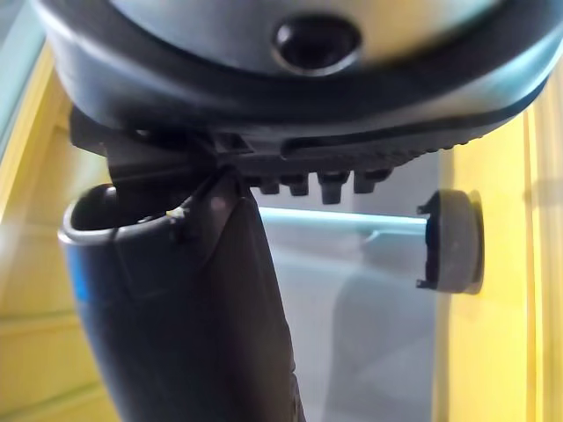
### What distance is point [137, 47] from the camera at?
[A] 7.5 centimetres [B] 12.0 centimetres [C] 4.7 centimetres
C

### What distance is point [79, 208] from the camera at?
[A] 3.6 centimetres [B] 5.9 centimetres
B

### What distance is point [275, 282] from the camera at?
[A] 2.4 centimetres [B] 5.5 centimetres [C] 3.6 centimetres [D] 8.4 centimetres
D

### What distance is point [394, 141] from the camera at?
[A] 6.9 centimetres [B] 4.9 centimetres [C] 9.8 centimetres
A

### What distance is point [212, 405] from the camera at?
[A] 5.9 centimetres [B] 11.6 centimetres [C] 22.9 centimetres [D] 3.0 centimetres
A

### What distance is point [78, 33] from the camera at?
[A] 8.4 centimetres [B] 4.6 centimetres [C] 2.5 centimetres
B

